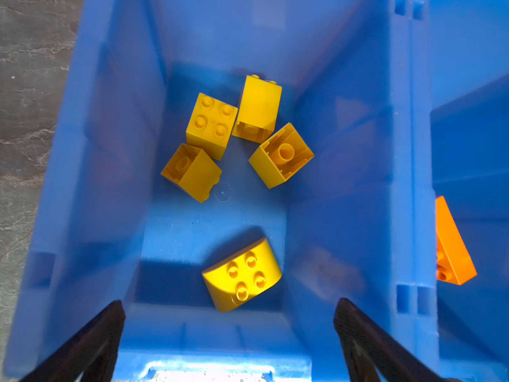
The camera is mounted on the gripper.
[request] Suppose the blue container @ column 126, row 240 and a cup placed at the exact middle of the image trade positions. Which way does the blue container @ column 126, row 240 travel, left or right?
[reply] right
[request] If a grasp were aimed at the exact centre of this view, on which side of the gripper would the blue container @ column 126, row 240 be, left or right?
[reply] left
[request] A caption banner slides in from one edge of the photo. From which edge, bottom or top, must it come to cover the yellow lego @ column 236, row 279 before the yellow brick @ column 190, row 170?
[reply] bottom
